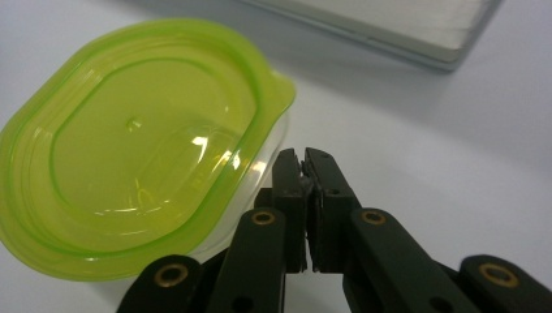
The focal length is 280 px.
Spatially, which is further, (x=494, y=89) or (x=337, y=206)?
(x=494, y=89)

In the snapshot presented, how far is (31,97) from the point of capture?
0.20 metres

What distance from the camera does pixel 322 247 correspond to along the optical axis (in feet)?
0.25

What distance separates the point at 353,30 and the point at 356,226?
0.495ft

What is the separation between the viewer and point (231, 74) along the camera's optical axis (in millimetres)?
176

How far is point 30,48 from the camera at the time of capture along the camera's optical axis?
0.759 ft

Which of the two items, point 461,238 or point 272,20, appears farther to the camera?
point 272,20

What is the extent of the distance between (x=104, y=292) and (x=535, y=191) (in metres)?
0.21

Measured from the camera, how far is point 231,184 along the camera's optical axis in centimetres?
14.2

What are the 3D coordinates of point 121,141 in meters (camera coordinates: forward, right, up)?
(0.170, -0.093, 0.009)

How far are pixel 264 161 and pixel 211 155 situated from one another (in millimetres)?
29

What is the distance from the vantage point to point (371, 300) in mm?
61

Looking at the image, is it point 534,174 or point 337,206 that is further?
point 534,174

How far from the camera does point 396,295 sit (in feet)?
0.16

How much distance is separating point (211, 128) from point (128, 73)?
80 millimetres

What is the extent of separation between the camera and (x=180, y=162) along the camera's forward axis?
0.16 meters

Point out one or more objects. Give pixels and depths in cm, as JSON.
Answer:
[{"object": "lime-green lid", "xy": [132, 145], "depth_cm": 16.8}]

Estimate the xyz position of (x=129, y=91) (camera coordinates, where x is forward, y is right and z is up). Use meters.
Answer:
(0.185, -0.096, 0.042)
